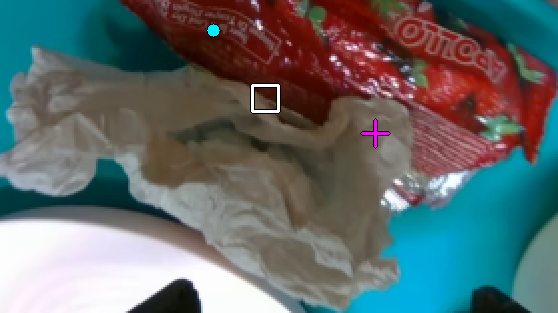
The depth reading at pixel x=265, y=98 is 4.5 inches.
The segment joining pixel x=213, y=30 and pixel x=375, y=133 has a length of 1.8 inches.
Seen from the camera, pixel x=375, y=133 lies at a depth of 4.2 inches.
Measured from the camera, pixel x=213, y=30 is 4.1 inches away.
